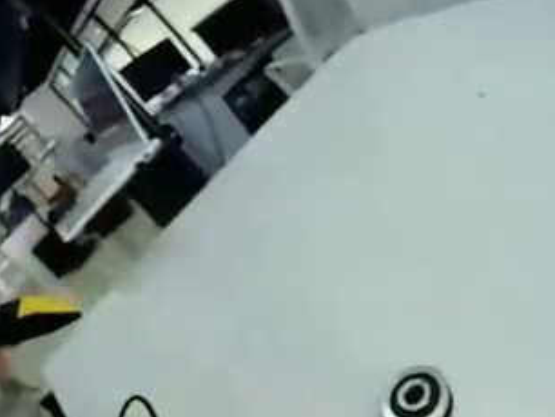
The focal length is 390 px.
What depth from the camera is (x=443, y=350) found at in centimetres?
22.2

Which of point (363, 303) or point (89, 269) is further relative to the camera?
point (89, 269)

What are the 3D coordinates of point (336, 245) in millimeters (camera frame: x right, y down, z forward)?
(58, 34, 368)

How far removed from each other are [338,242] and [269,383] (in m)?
0.155

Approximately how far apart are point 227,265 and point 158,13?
390.9 cm

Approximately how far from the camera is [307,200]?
467 mm

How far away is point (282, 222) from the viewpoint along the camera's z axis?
1.496ft

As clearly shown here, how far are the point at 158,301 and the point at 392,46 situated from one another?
738 millimetres

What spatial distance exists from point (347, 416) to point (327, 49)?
166.6 cm

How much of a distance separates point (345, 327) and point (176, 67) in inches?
107.55

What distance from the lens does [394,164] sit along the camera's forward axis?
42.9cm

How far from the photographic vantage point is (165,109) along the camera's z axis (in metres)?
2.218

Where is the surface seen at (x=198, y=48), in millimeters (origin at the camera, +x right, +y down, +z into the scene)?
(-715, -1698, 3724)

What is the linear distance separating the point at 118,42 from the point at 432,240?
4.657 m

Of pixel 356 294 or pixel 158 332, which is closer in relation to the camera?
pixel 356 294

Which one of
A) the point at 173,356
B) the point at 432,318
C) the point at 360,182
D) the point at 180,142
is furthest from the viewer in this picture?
the point at 180,142

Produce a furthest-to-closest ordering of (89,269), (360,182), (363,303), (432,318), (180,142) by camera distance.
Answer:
(89,269) > (180,142) > (360,182) > (363,303) > (432,318)

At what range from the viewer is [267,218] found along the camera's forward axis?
485 mm

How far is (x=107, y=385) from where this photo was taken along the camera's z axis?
1.178ft

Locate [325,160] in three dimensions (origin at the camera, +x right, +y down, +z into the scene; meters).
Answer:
(0.068, -0.066, 0.528)

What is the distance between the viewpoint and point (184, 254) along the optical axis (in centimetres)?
52.5

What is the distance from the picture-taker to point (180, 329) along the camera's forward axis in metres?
0.383

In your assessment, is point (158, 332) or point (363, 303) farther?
point (158, 332)
